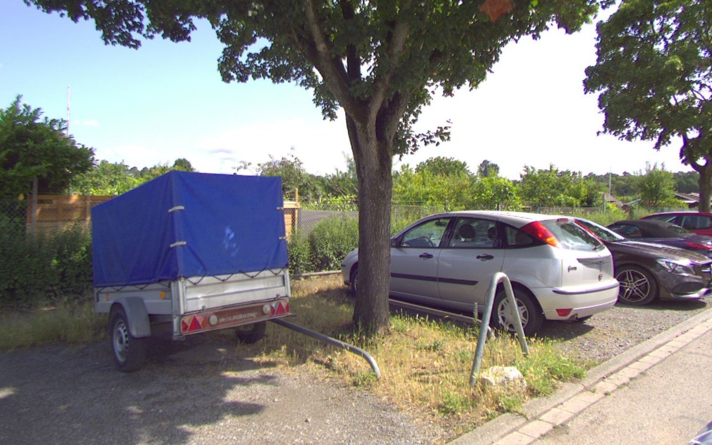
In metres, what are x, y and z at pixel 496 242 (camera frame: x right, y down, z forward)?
(1.73, 0.23, 6.07)

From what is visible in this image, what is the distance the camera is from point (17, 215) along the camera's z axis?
327 inches

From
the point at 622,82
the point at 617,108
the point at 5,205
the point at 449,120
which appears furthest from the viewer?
the point at 622,82

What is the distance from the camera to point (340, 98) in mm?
4725

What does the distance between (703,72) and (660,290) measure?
33.3ft

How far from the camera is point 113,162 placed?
104 ft

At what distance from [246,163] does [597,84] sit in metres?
12.7

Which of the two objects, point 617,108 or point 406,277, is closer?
point 406,277

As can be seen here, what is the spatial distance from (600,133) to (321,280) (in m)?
12.3

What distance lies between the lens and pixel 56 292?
7357 millimetres

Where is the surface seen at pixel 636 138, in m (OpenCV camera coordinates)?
(9.37, -2.73, 16.70)

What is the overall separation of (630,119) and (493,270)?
12.5 m

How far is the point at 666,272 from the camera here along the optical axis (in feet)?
25.8

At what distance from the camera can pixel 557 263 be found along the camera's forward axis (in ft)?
18.3

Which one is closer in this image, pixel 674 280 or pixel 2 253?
pixel 2 253

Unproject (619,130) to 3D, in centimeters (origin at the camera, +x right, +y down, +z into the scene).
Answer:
(857, -289, 1620)

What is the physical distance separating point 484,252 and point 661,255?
3.69 m

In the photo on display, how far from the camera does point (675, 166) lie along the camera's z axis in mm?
40546

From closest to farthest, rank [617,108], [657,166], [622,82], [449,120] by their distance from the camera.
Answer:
[449,120]
[617,108]
[622,82]
[657,166]

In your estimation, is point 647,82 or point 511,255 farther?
point 647,82

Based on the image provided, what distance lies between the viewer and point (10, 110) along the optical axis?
7.65 m

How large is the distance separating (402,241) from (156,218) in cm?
404

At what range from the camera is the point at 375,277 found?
25.0 feet
